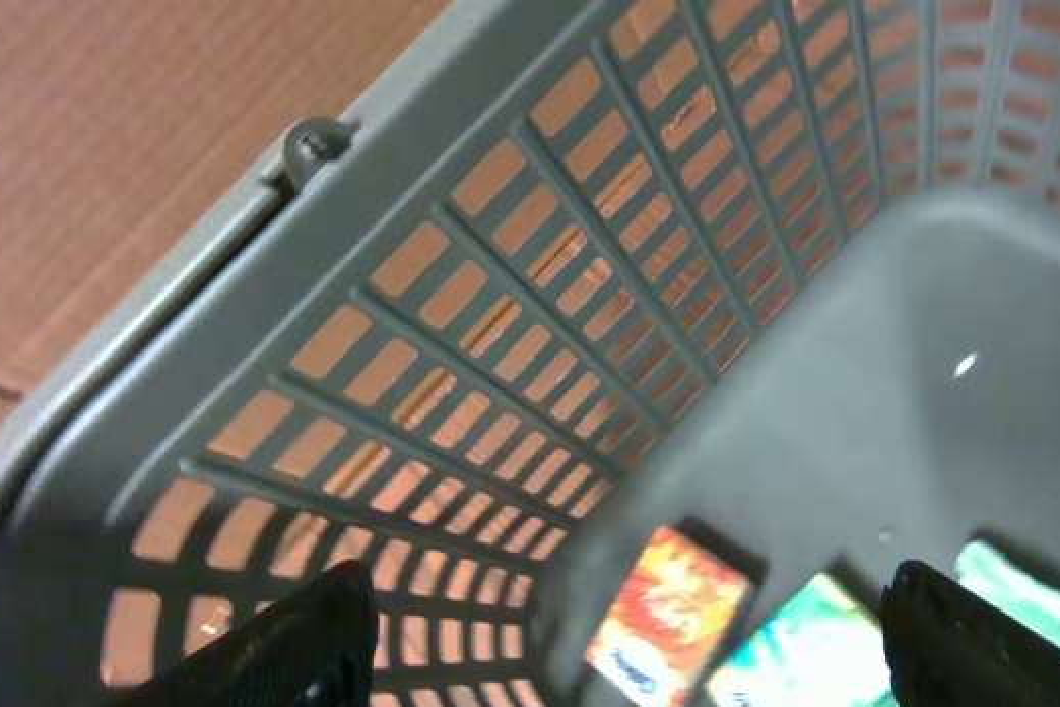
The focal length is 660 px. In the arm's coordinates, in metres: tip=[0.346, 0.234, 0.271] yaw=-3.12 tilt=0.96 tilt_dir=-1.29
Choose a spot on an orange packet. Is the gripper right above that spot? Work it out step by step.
Orange packet: at (681, 598)
Where the gripper would land: (799, 658)
Error right in the image ≈ -0.051 m
Error up in the image ≈ 0.026 m
Image right, in the arm's axes = (cos(yaw), sin(yaw)) = (cos(-3.12), sin(-3.12)) = (-1.000, -0.022)
Image up, in the arm's axes = (-sin(yaw), cos(yaw)) = (0.022, -1.000)
Move = error right × image right + error up × image up = -0.051 × (-1.000, -0.022) + 0.026 × (0.022, -1.000) = (0.052, -0.025) m
Target = tip + move = (0.346, 0.234) + (0.052, -0.025) = (0.398, 0.209) m
Length of the move = √(0.052² + (-0.025)²) = 0.058 m
Lined up (within 0.02 m)? 0.058 ≥ 0.02, so no
